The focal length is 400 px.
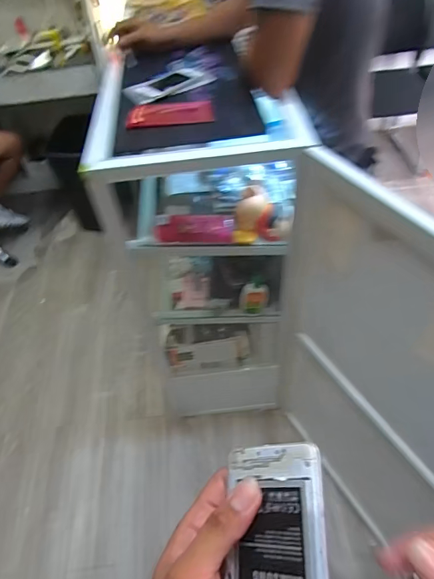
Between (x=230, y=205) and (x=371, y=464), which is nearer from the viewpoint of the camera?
(x=230, y=205)

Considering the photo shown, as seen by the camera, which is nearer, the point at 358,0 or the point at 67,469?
the point at 358,0

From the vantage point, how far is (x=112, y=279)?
1831 mm

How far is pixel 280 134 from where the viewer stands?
0.697 metres

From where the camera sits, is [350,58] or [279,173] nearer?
[350,58]

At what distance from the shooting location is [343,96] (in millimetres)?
855

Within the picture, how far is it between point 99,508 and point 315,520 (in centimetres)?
130.0

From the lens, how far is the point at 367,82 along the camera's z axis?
911mm

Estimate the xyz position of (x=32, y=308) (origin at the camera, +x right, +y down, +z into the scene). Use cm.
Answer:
(-84.3, 8.7, 180.9)

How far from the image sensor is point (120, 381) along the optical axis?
160.3 centimetres

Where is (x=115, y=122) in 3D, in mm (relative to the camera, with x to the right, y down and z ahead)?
(-199, -327, 777)

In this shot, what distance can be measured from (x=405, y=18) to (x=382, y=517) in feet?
4.196

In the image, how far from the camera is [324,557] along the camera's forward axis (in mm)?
218

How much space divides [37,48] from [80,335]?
4.028ft

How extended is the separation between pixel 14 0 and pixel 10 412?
1.761m

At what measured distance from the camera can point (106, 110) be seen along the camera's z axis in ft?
2.616

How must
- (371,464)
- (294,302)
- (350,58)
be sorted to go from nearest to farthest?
(350,58), (294,302), (371,464)

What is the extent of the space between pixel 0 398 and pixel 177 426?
731 millimetres

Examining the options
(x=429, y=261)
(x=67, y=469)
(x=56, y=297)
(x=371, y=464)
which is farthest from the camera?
(x=56, y=297)

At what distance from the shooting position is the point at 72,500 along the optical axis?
51.83 inches

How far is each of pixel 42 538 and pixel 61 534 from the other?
6.0 cm

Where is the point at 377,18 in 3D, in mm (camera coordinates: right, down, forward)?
(313, -528, 774)

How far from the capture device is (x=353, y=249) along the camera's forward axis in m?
0.700
